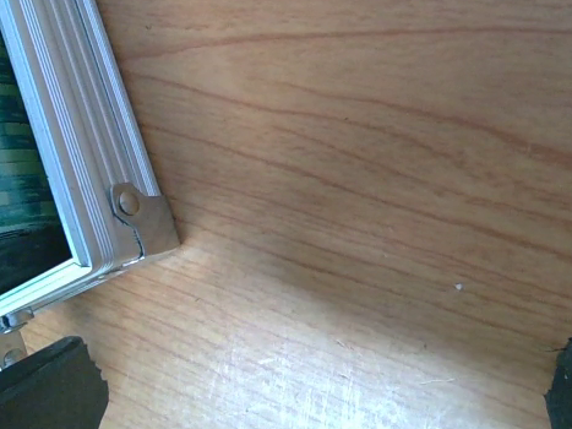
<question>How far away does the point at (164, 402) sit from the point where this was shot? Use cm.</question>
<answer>The camera is 14.3 cm from the point at (164, 402).</answer>
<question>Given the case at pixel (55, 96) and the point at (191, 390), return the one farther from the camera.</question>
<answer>The point at (191, 390), it's more distant.</answer>
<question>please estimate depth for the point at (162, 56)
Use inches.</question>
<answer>Its depth is about 5.3 in.</answer>
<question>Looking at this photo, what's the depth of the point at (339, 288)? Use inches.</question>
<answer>Its depth is about 4.6 in.</answer>
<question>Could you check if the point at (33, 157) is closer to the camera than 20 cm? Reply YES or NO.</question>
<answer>YES</answer>
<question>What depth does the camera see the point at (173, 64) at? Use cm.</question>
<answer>The camera is 13.2 cm from the point at (173, 64).</answer>
